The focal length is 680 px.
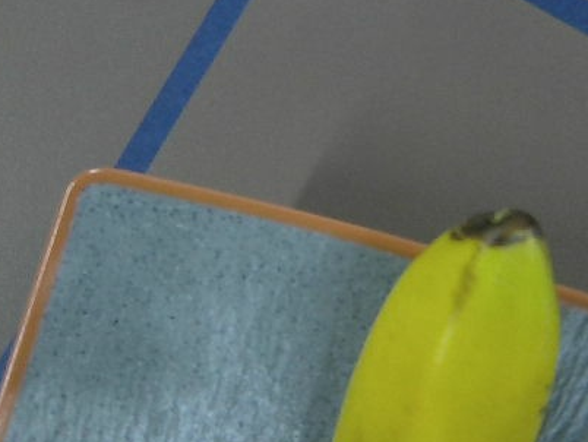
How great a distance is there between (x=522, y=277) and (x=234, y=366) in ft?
0.243

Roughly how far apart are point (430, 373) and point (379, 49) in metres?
0.125

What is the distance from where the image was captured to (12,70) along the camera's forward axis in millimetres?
233

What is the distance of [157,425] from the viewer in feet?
0.565

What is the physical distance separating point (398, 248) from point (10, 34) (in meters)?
0.158

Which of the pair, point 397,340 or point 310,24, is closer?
point 397,340

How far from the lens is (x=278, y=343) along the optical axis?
16.8 centimetres

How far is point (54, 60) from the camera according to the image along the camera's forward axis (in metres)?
0.231

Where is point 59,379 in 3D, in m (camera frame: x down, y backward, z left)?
(0.040, -0.174, 0.059)

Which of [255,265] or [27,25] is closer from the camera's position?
[255,265]

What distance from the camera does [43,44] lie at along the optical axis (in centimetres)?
23.1

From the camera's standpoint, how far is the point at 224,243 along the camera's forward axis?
16.5 cm

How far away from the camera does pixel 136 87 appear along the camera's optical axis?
22.8 cm

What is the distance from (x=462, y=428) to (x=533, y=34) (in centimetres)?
13.8

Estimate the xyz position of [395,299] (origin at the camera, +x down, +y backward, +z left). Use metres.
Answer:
(0.016, -0.141, -0.021)

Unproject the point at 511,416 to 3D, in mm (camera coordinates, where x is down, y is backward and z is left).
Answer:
(37, -130, -41)

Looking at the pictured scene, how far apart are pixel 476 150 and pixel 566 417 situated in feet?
0.287

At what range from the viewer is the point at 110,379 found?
17.3 centimetres

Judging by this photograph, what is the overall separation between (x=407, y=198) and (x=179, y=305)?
8.7cm

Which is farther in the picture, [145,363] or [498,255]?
[145,363]

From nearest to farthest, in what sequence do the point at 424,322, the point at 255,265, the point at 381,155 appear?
the point at 424,322 → the point at 255,265 → the point at 381,155

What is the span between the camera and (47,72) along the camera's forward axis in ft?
0.759

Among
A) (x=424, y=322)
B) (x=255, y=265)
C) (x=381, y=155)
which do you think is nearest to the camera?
(x=424, y=322)
